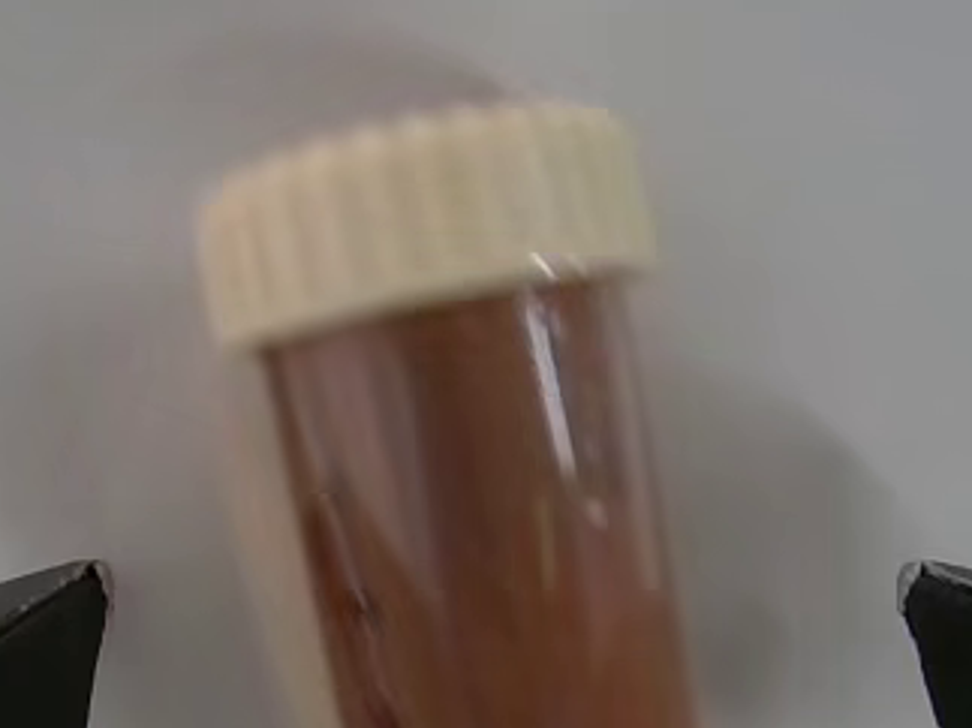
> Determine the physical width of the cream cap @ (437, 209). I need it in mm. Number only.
13
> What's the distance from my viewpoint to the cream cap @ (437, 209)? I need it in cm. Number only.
8.4
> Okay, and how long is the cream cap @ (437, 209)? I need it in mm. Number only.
35
